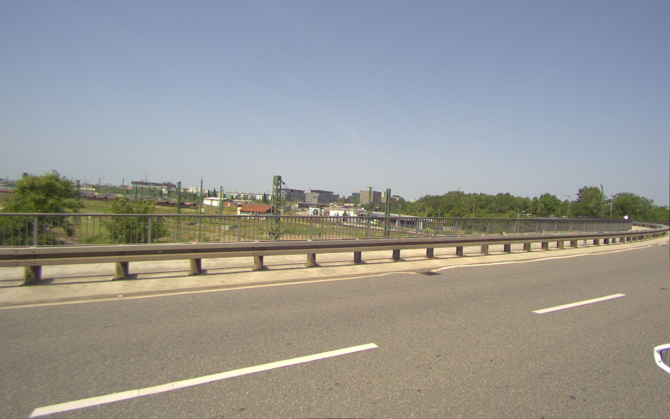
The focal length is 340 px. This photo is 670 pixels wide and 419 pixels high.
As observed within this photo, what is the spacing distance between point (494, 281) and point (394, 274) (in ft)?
7.04

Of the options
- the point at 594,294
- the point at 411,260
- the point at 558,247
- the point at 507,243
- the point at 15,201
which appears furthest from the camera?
the point at 15,201

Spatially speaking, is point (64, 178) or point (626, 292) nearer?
point (626, 292)

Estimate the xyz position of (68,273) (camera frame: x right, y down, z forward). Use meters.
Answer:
(-5.15, 1.12, 6.57)

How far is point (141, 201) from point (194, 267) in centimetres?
1732

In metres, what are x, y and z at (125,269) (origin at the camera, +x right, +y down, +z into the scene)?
(-4.13, 1.08, 6.69)

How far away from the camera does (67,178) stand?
3216cm

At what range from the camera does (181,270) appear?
718 centimetres

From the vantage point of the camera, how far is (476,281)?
7.32 meters

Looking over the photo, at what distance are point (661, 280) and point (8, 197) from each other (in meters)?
48.0

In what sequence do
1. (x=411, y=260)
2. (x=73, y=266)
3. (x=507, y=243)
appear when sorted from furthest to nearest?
(x=507, y=243)
(x=411, y=260)
(x=73, y=266)

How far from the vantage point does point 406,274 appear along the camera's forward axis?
8060 millimetres

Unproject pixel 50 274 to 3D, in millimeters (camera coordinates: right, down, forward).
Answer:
(-5362, 1114, 6412)

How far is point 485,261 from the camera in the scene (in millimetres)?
10339

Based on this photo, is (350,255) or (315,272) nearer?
(315,272)

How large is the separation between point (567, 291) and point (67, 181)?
39638 millimetres

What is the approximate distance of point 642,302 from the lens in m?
5.84

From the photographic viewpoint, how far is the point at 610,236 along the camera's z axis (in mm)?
18587

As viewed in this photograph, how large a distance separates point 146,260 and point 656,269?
13.1m

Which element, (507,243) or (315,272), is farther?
(507,243)

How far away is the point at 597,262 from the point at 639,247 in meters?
7.61

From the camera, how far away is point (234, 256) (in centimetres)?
867

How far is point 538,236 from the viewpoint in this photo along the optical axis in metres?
13.3
